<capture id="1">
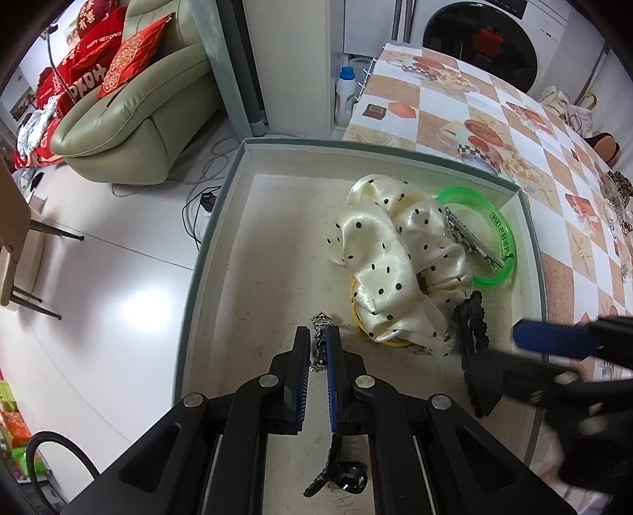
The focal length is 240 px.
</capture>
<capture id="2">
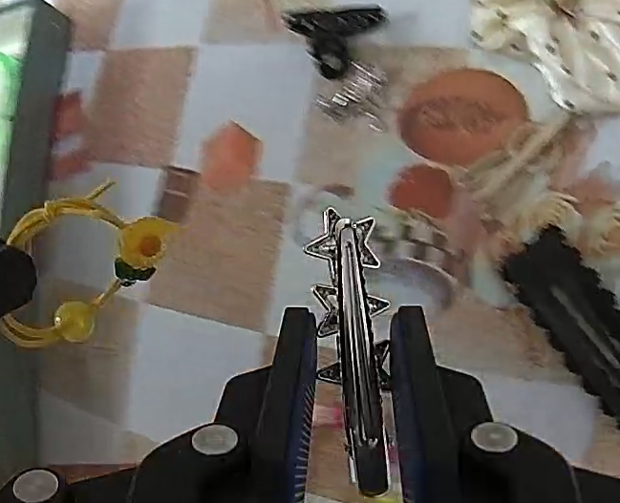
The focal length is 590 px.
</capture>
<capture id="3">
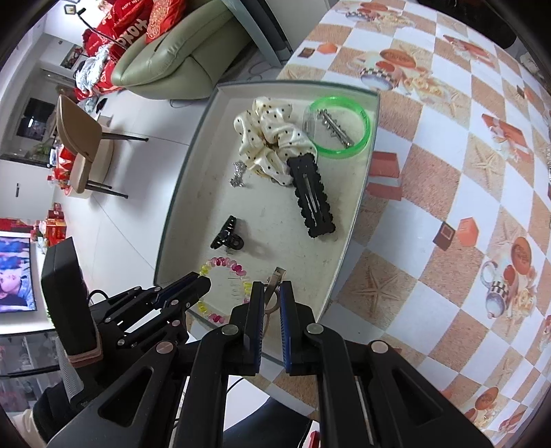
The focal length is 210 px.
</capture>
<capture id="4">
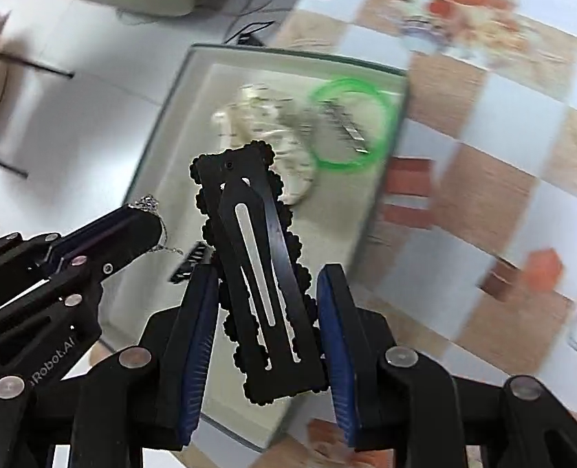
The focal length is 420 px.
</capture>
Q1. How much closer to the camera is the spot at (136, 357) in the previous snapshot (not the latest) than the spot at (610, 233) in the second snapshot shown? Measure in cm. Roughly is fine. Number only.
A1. 8

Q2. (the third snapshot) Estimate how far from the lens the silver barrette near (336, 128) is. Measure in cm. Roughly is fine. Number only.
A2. 20

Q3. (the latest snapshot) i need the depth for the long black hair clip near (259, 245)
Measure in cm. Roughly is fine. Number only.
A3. 12

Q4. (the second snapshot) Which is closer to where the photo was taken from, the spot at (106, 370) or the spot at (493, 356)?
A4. spot at (493, 356)

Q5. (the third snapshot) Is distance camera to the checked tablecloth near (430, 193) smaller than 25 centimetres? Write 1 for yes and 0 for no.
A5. 1

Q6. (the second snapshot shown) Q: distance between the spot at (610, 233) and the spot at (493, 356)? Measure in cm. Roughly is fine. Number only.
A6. 6

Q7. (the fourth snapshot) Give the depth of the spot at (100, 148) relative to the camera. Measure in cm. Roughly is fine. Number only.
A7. 128

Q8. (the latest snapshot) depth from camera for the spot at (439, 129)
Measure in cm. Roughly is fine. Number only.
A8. 30

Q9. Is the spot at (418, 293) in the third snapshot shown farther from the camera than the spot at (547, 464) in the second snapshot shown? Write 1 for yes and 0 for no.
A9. 1

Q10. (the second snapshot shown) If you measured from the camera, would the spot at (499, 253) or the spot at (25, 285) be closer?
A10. spot at (25, 285)

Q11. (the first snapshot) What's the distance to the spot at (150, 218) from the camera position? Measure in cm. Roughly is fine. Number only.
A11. 83

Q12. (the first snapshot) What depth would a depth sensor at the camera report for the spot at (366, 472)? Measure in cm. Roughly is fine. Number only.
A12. 10

